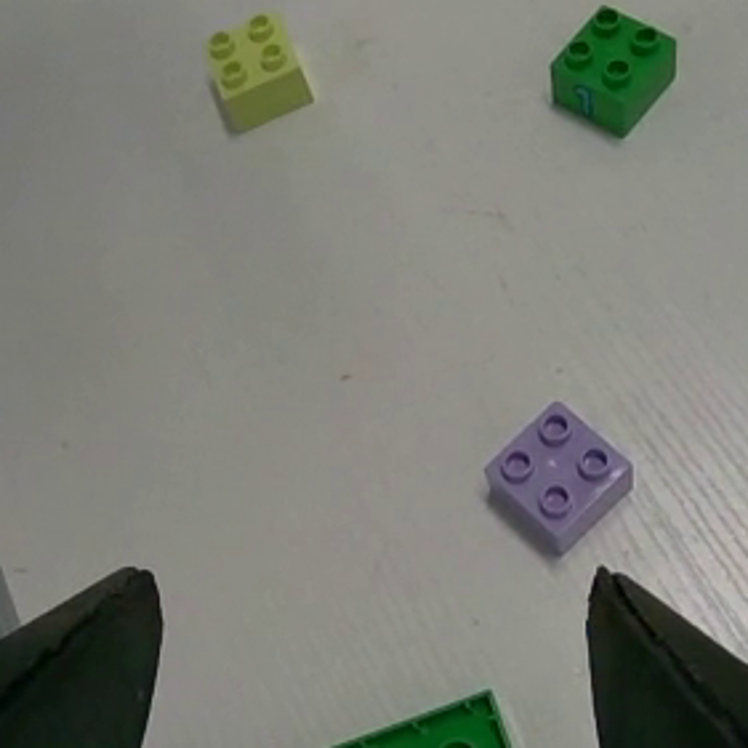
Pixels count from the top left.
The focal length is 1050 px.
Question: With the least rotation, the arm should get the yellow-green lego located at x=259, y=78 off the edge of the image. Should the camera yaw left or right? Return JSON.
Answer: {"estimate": "right"}

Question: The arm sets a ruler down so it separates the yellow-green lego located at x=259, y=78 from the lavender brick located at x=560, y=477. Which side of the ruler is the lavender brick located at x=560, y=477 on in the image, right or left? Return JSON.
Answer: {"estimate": "right"}

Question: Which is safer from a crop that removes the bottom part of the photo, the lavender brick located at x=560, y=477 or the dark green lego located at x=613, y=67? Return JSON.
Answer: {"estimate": "the dark green lego"}

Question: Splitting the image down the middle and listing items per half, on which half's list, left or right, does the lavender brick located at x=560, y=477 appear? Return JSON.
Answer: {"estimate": "right"}

